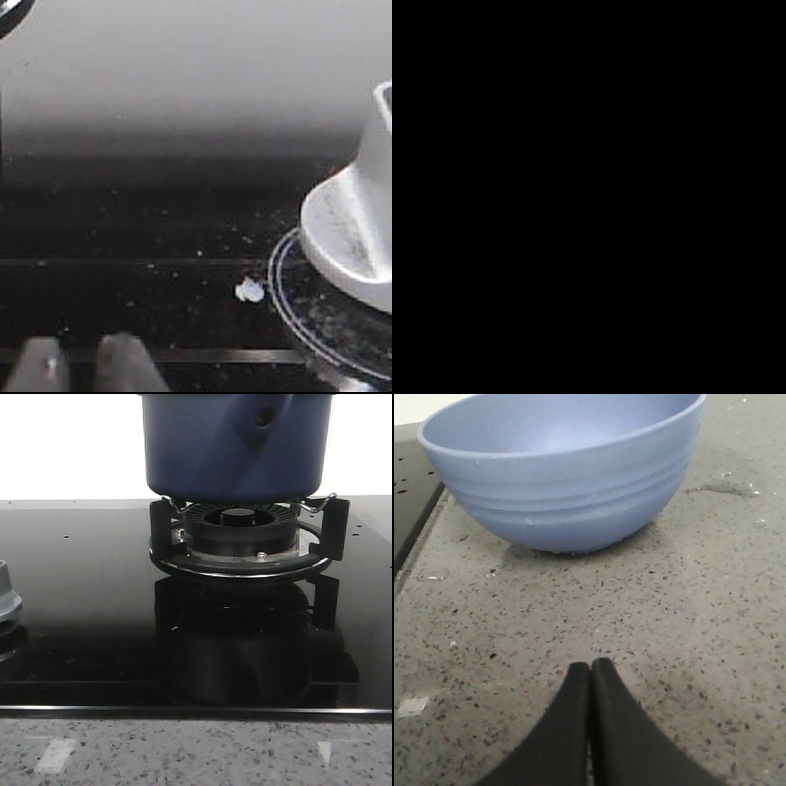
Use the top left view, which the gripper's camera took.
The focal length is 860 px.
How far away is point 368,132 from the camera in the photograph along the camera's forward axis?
184mm

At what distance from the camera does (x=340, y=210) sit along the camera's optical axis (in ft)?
0.610

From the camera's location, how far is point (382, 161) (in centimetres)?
17.5

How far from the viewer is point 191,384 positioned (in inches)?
6.59

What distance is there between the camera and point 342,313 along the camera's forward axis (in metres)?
0.187

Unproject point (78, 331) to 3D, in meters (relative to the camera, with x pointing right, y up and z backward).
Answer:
(-0.024, -0.028, -0.176)

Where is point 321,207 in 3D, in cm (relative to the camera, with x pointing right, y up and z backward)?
(2.6, -0.2, -18.9)

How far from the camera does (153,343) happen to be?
175 millimetres

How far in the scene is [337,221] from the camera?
18.4 centimetres

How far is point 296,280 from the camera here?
193 millimetres

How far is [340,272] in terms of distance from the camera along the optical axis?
175 millimetres
